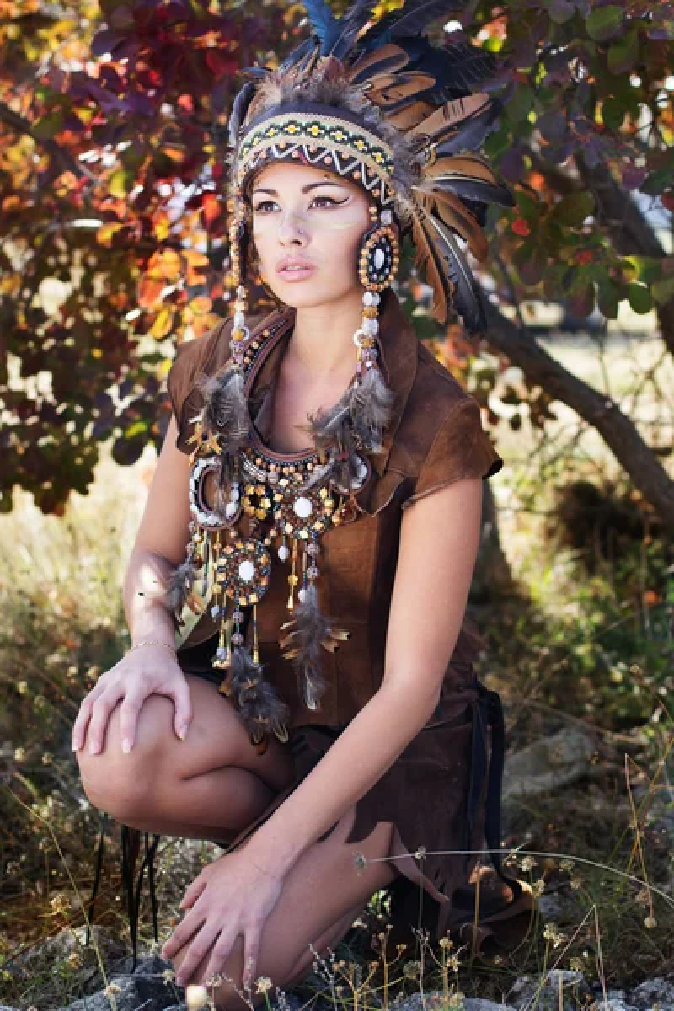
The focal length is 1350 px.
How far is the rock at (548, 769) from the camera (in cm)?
341.6
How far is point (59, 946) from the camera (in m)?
2.609
